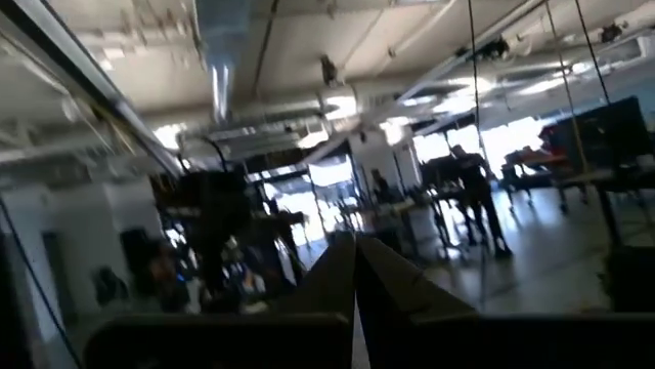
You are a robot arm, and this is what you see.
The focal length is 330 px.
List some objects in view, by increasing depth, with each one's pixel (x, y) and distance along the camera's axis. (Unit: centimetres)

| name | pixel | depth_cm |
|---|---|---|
| silver metal air duct | [222, 25] | 253.5 |
| black computer monitor | [612, 135] | 290.1 |
| ceiling light | [167, 135] | 446.0 |
| ceiling light | [578, 68] | 481.2 |
| ceiling light | [347, 106] | 483.9 |
| ceiling light | [542, 86] | 504.1 |
| ceiling light | [459, 105] | 521.7 |
| ceiling light | [394, 134] | 534.8 |
| ceiling light | [310, 140] | 535.5 |

